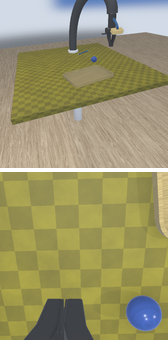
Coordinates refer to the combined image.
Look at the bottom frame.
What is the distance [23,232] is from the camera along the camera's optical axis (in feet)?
0.714

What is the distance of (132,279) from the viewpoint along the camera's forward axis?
0.798 feet

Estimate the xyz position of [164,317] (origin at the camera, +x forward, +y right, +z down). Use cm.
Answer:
(26.5, 11.3, 8.6)

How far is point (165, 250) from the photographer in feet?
0.751

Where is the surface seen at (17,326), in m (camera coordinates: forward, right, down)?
(0.268, -0.096, 0.102)

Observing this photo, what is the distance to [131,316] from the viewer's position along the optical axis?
0.737 ft

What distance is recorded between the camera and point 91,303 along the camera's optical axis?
0.256 m

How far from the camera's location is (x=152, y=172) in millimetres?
196

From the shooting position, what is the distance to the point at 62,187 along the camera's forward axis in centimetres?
20.1

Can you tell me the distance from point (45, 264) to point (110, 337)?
0.148m

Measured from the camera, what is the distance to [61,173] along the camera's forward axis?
0.642 feet

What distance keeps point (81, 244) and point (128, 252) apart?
0.058 meters

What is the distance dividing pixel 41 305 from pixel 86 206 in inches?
5.73
